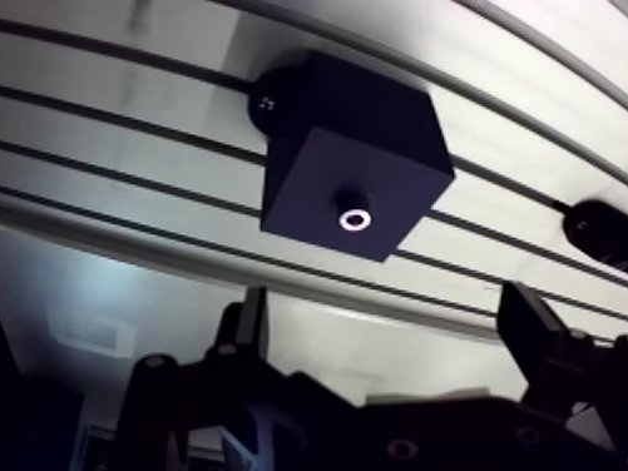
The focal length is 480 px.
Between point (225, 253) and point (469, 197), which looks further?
point (225, 253)

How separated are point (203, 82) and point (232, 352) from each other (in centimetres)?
18.8

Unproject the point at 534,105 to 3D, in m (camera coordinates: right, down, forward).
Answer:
(0.136, -0.080, 0.267)

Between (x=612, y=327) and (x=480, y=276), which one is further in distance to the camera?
(x=612, y=327)

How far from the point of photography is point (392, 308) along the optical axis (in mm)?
446

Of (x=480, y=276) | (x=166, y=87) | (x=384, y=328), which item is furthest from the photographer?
(x=384, y=328)

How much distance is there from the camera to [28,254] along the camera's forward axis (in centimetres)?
36.6

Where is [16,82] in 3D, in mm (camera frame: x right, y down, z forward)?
(-186, -97, 249)

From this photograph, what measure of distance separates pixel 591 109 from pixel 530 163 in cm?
5.8

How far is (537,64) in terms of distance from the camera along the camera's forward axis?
245 millimetres

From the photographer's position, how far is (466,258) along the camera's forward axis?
387 mm

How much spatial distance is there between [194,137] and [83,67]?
0.282ft

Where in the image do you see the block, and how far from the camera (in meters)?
[350,155], 0.214 meters

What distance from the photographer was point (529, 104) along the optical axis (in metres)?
0.267

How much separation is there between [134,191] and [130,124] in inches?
2.31

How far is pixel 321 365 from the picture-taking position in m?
0.518

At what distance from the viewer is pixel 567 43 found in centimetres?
23.1

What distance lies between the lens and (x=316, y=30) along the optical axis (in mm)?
241
